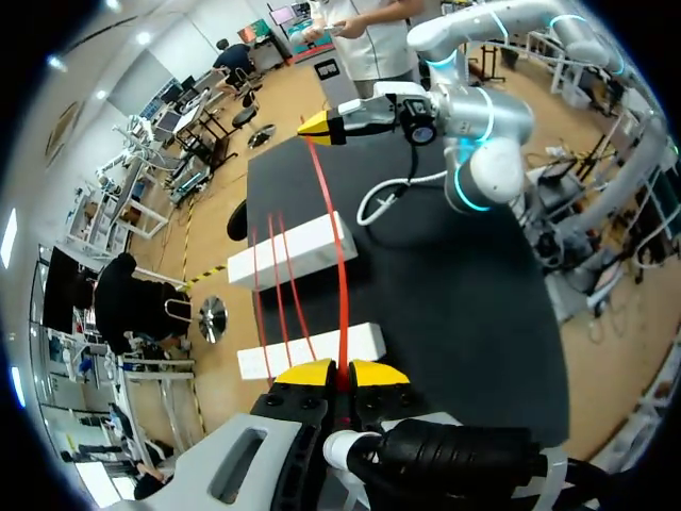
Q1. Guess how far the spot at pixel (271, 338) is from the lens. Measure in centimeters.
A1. 50.8 cm

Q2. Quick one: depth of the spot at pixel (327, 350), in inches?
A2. 13.9 in

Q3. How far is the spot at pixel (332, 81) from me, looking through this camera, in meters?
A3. 1.253 m

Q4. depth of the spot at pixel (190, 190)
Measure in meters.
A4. 2.170 m

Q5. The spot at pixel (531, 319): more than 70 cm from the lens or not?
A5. nope

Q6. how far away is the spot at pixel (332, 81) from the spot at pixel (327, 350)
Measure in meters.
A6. 1.731 m

